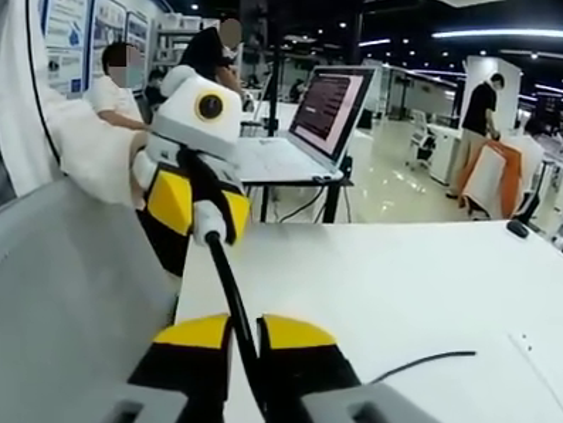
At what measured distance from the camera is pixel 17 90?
0.19m

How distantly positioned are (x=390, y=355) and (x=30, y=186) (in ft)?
1.65

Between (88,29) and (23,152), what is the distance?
8.113ft

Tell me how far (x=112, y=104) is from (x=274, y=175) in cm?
123.7

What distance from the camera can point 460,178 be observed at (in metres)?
3.08

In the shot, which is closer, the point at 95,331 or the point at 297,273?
the point at 95,331

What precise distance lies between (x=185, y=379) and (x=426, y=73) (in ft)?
18.92

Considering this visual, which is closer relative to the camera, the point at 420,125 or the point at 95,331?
the point at 95,331

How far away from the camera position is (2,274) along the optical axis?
0.16 m

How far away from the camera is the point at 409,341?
40.9 centimetres

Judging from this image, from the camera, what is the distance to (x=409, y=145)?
14.397 ft

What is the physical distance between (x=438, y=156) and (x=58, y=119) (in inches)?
160.92

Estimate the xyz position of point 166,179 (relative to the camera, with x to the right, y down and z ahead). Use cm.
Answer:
(-7.7, -2.1, 19.0)

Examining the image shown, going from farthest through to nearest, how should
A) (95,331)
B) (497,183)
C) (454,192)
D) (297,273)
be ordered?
(454,192) → (497,183) → (297,273) → (95,331)

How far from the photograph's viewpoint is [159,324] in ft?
1.26

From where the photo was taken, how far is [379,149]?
181.51 inches

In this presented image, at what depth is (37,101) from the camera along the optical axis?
0.720ft

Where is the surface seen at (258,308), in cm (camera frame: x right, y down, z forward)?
(-3.3, 15.4, 45.5)

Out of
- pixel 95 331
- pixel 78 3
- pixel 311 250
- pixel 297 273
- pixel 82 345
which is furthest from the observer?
pixel 78 3

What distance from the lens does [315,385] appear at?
0.07 m

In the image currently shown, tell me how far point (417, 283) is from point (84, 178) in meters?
0.59

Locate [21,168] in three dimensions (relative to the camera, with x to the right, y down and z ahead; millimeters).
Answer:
(-258, -37, 214)

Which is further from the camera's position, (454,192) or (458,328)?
(454,192)
